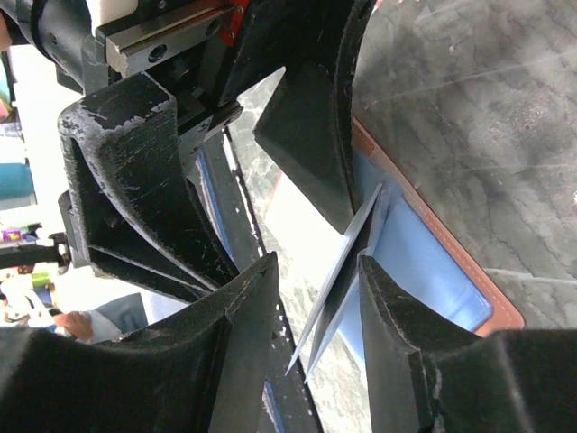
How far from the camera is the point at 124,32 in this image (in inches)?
3.89

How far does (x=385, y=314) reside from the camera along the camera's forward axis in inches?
3.33

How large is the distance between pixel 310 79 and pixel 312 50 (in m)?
0.012

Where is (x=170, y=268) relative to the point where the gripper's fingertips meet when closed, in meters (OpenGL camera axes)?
(-0.054, -0.001, 0.000)

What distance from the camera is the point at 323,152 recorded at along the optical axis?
7.18 inches

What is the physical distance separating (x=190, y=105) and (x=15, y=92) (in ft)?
10.049

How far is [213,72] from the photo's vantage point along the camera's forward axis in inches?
5.44

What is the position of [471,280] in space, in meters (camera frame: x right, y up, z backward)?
(0.076, -0.027, -0.156)

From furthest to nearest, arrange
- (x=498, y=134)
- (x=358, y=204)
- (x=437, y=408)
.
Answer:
(x=358, y=204)
(x=498, y=134)
(x=437, y=408)

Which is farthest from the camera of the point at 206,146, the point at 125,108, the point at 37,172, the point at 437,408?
the point at 37,172

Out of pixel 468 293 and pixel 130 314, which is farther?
pixel 130 314

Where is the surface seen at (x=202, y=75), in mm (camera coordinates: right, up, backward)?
(-30, 50, -143)

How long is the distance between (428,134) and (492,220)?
0.046 metres

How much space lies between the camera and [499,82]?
0.134 m

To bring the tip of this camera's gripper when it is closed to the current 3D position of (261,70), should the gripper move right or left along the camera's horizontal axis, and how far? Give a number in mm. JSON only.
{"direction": "left", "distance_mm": 21}

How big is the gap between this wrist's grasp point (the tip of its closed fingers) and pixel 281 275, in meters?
0.152

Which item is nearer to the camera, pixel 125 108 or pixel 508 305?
pixel 125 108

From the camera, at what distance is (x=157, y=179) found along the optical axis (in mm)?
102

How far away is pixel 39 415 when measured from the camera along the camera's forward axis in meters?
0.036

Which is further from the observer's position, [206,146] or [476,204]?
[206,146]

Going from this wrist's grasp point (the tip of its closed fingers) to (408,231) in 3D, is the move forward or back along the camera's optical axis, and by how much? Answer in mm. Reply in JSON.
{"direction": "forward", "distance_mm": 32}

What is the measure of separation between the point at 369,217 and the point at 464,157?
0.060 m

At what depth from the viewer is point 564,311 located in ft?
0.413

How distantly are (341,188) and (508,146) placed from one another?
3.09 inches

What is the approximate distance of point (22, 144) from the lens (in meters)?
2.687

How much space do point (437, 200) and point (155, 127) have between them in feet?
0.399

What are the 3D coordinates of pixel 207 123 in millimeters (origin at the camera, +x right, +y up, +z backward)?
(-31, 36, -155)
